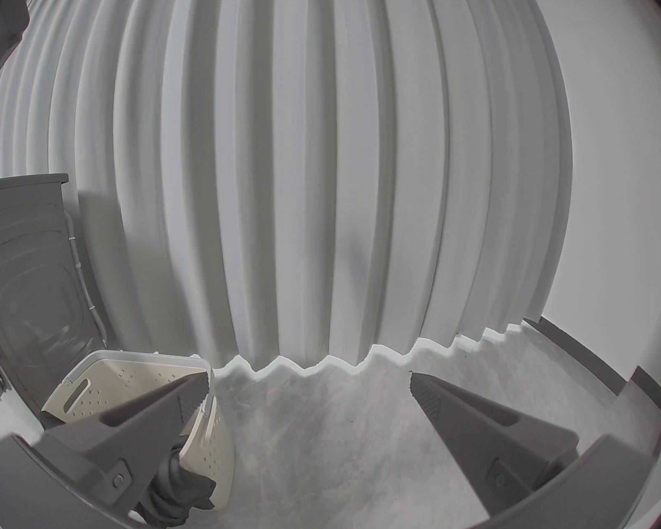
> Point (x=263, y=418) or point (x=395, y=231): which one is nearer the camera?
Point (x=263, y=418)
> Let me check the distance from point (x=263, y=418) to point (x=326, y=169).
84.0 centimeters
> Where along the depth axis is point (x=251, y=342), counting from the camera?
73.2 centimeters
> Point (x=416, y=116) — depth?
63.5 centimeters
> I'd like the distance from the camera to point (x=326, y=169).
64.1 centimeters
